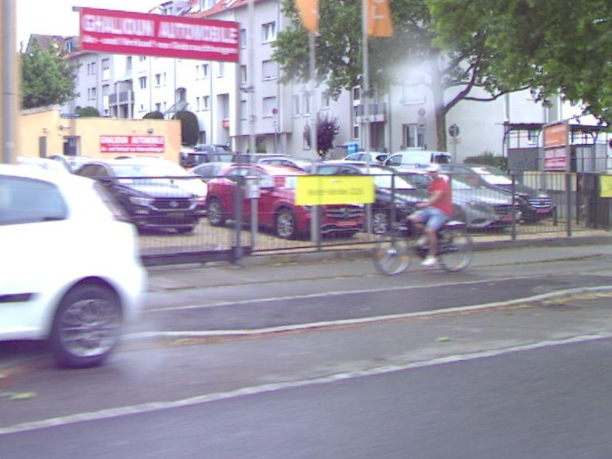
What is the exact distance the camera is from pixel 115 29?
12036mm

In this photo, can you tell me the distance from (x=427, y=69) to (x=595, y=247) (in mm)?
24908

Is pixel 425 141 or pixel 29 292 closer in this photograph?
pixel 29 292

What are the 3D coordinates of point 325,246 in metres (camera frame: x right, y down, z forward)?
(0.31, 0.30, 15.40)

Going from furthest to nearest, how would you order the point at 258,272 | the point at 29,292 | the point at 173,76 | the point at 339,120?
the point at 173,76, the point at 339,120, the point at 258,272, the point at 29,292

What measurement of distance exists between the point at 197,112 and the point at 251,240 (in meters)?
53.2

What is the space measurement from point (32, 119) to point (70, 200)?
27.4 meters

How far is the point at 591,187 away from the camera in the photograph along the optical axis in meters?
22.9

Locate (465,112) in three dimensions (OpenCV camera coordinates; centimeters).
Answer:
(903, -666, 4929)

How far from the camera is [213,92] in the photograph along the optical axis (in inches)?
2569

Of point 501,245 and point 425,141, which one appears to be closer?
point 501,245

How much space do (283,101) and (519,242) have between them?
42083 mm

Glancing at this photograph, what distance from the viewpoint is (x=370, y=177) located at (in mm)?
16289

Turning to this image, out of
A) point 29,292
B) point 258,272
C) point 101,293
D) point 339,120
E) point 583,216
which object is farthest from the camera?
point 339,120

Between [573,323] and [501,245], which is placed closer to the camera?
[573,323]

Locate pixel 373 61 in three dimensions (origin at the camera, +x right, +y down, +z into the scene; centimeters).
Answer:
(358, -892, 4550)

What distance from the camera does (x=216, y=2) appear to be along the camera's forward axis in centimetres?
6386

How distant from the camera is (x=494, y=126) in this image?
168 feet

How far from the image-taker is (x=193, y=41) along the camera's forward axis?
1299cm

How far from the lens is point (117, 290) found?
6.14 meters

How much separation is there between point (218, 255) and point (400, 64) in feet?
103

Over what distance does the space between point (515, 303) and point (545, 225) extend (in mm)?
11675

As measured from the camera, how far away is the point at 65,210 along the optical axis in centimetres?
587
